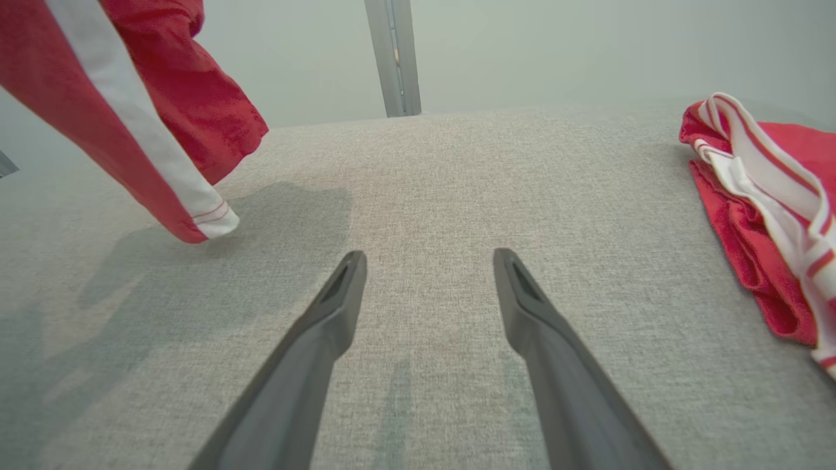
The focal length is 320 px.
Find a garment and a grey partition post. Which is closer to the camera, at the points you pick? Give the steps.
Garment: pixel (132, 92), depth ≈ 12.7 cm
Grey partition post: pixel (387, 44), depth ≈ 58.9 cm
Compare the depths: 12.7 < 58.9
Answer: garment
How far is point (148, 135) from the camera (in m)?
0.136
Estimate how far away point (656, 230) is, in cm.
18.5
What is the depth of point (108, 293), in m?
0.195
